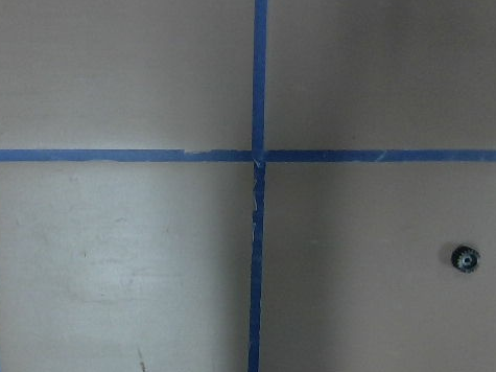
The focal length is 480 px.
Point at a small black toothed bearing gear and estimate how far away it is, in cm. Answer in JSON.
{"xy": [465, 258], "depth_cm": 42.5}
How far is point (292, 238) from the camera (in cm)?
42.6
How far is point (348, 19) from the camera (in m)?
0.387
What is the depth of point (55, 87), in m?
0.397
